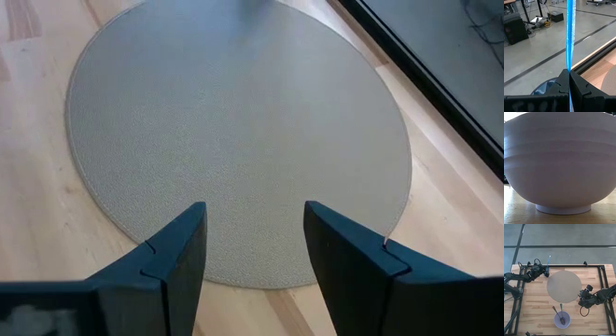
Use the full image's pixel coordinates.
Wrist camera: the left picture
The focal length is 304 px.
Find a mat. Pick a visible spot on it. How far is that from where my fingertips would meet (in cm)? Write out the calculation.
Where the fingertips would meet: at (263, 217), depth ≈ 10.9 cm
Mat: at (235, 131), depth ≈ 31.0 cm
Ahead = object depth - fingertip depth = 31.0 - 10.9 = 20.1 cm
Right of the fingertips ≈ -0.9 cm
Down from the fingertips ≈ -5.4 cm
Straight-line distance = √(ahead² + right² + down²) = √(20.1² + (-0.9)² + (-5.4)²) = 20.8 cm
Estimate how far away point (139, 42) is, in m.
0.335
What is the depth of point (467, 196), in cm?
34.3
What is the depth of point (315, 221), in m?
0.094
